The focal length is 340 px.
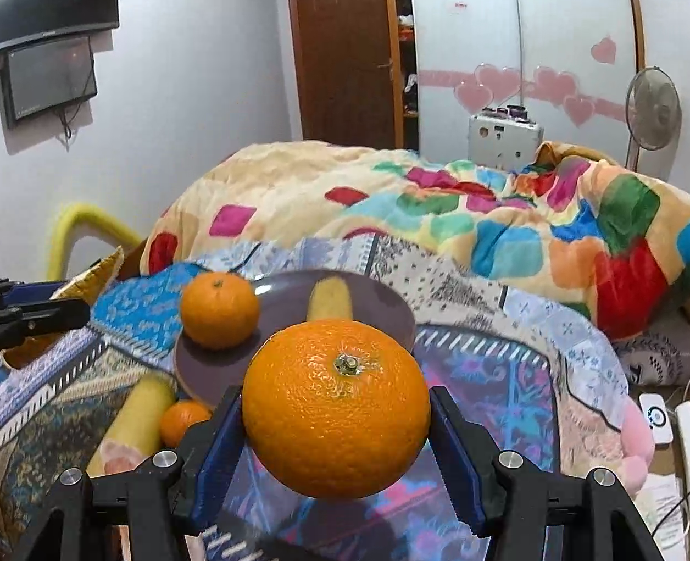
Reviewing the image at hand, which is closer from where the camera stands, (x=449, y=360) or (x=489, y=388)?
(x=489, y=388)

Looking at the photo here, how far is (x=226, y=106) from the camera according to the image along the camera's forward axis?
1.86 m

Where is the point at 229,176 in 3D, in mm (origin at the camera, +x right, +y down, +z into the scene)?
(-275, -257, 764)

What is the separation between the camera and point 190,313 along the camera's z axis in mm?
248

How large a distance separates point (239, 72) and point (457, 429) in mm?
2447

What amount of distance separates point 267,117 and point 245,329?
2509 mm

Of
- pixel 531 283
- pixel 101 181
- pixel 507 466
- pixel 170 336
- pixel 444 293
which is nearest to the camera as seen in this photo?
pixel 507 466

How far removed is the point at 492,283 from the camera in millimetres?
451

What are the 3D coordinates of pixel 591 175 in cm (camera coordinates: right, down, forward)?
(52.6, -23.7, 56.3)

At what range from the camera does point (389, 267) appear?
43.9 centimetres

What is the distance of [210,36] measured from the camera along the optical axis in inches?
61.04

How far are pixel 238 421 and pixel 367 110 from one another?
272.7 centimetres

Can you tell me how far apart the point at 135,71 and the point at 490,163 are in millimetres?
1767

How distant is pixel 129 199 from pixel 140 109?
1.465 feet

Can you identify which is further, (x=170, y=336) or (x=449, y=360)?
(x=170, y=336)

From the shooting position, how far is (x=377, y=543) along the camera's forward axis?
13.5cm

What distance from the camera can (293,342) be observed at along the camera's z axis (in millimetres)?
106

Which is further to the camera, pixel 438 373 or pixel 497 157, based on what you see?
pixel 497 157

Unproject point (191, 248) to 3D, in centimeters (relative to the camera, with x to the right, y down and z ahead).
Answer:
(-33.6, -7.5, 69.3)

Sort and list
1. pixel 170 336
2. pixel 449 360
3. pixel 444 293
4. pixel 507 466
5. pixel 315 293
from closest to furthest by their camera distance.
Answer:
pixel 507 466, pixel 449 360, pixel 315 293, pixel 170 336, pixel 444 293

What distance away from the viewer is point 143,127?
1.29 meters

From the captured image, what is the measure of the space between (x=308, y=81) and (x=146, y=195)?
1745mm

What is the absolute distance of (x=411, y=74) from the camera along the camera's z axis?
1.75 meters
